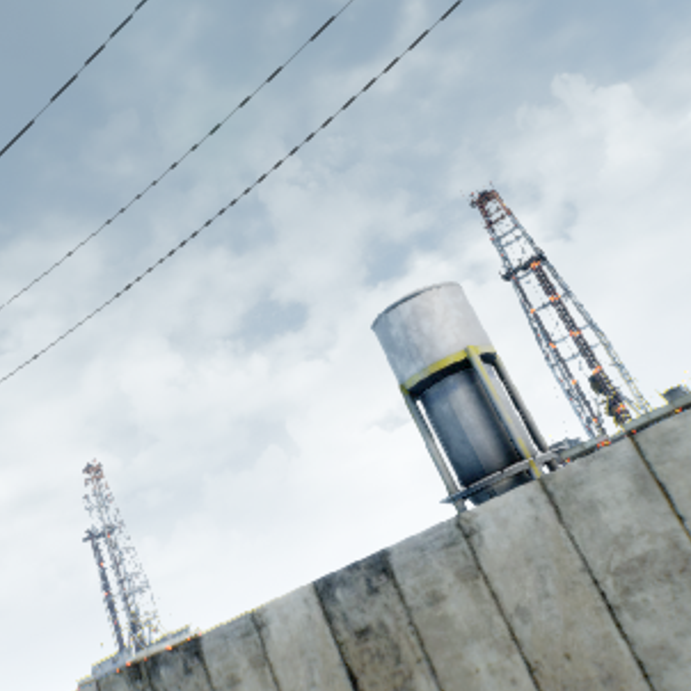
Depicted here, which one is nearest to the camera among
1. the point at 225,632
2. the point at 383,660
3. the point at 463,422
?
the point at 383,660

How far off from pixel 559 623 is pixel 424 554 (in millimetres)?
1801

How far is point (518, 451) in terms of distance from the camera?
90.9 feet

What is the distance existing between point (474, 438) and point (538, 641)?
63.2 feet

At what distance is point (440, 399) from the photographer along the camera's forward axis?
1150 inches

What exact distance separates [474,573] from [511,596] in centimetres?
50

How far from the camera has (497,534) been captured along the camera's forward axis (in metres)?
9.64

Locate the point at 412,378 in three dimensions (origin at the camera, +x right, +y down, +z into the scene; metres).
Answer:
(2.54, 1.23, 29.44)

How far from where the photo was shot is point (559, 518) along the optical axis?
30.5 feet

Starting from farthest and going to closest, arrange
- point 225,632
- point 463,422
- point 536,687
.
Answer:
point 463,422 → point 225,632 → point 536,687

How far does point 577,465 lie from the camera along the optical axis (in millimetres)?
9212

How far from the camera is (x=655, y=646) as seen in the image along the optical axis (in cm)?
873

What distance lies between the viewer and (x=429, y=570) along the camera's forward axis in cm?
1005

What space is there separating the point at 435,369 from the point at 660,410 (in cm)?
4650

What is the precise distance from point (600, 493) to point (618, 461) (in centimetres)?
44

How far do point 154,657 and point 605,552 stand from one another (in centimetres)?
747

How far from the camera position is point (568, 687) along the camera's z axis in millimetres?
9149

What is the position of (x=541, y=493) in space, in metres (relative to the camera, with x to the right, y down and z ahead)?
(2.36, 1.78, 9.41)

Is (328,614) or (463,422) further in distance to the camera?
(463,422)

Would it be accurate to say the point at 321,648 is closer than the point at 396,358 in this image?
Yes

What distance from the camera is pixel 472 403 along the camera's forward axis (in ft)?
94.2

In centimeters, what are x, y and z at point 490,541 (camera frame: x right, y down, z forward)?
(179, 244, 968)

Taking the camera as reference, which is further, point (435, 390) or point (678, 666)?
point (435, 390)
